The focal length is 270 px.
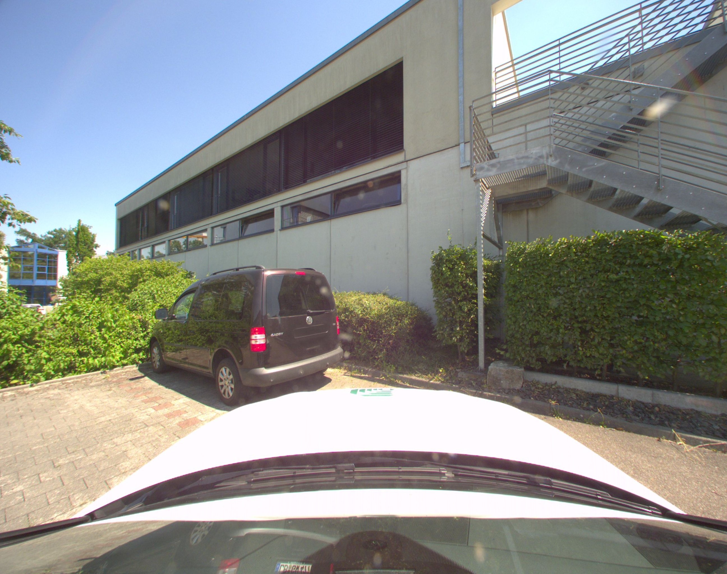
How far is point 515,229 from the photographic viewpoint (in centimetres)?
602

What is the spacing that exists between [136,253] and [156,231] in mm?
3655

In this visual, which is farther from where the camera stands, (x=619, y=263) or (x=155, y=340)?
(x=155, y=340)

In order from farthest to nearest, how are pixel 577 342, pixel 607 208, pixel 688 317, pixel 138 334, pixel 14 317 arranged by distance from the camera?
pixel 138 334
pixel 14 317
pixel 607 208
pixel 577 342
pixel 688 317

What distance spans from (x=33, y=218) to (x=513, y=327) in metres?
11.2

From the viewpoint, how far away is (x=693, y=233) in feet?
9.85

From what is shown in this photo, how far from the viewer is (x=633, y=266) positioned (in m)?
3.23

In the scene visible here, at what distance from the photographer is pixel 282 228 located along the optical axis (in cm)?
1079

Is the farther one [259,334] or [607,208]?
[607,208]

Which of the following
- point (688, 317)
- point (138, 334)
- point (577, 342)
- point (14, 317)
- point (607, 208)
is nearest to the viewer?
point (688, 317)

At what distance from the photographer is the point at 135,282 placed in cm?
1121

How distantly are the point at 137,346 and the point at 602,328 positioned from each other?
8218 millimetres

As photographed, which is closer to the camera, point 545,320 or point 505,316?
point 545,320

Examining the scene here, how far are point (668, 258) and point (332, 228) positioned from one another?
7.77 m

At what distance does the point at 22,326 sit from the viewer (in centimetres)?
458

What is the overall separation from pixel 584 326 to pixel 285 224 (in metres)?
10.1

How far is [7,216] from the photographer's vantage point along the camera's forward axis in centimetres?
668

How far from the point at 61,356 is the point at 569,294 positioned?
8372 mm

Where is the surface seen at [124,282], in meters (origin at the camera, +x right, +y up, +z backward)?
(-10.24, 0.10, -11.40)

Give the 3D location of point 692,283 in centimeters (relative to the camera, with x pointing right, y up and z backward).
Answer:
(353, 2, -296)

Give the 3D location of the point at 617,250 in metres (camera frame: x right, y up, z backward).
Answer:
(2.99, 0.41, -3.27)

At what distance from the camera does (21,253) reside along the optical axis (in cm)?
631

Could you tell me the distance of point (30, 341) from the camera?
459cm
